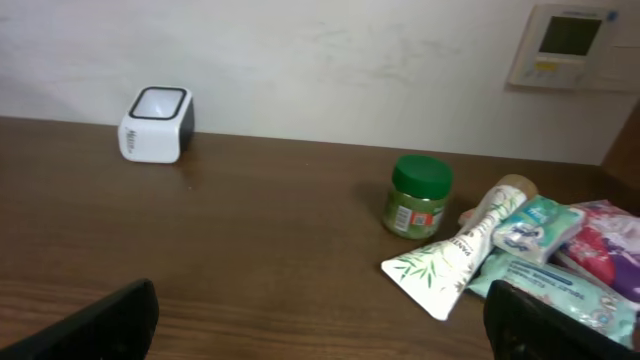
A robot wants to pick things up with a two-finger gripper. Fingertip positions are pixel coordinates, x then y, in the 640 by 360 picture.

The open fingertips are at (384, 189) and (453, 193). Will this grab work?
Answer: Yes

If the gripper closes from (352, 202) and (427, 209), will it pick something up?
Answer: No

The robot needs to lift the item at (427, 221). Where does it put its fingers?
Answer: [[382, 180], [456, 199]]

